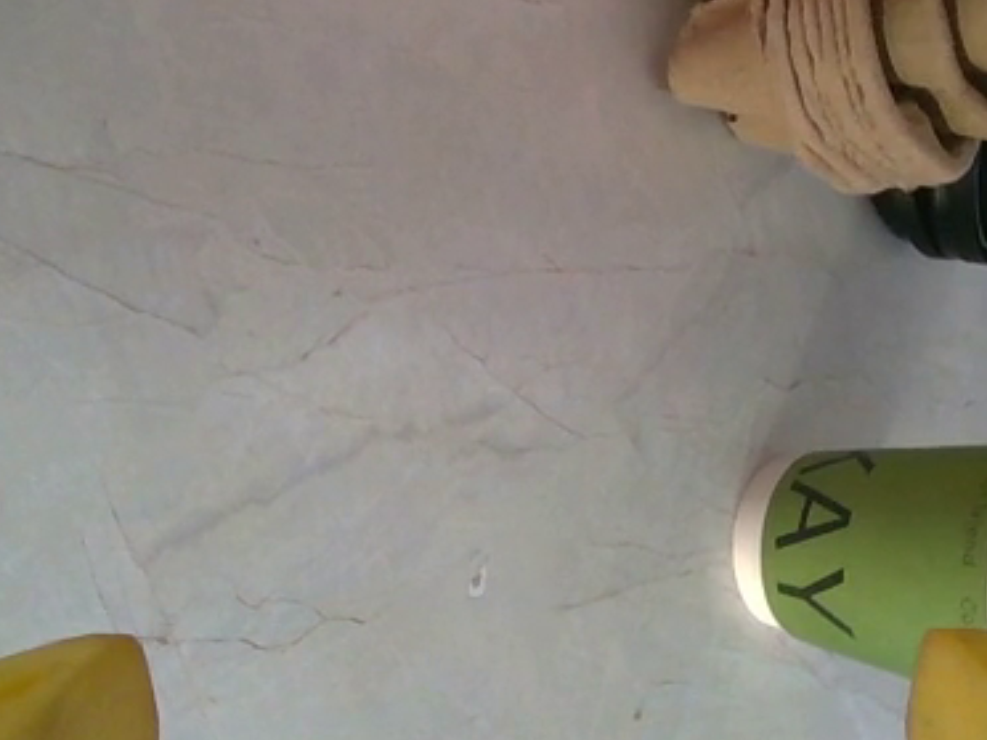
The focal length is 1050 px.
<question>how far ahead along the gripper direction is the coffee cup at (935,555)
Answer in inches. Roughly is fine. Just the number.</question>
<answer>6</answer>
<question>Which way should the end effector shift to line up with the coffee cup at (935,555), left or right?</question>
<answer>right</answer>
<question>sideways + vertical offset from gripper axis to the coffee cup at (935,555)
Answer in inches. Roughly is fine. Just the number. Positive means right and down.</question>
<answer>[5, 5]</answer>
